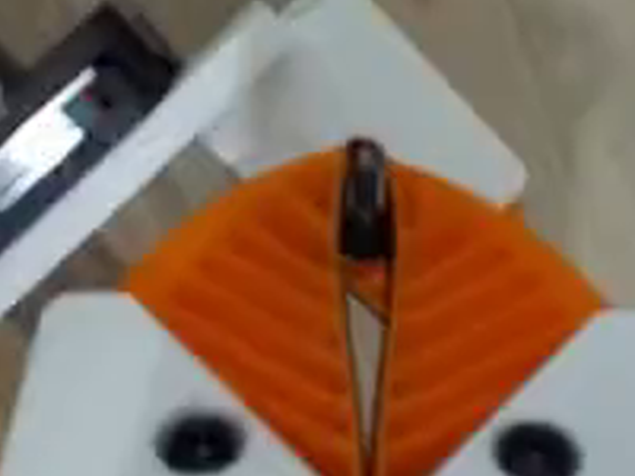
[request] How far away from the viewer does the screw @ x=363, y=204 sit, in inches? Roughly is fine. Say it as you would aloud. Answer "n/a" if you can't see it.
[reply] seven inches
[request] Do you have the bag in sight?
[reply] no
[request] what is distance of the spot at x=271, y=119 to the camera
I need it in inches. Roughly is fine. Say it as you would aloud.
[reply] eight inches
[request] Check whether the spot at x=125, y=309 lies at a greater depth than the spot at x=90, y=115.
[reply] no
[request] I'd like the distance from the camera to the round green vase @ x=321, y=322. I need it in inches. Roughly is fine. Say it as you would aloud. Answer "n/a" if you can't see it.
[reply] n/a
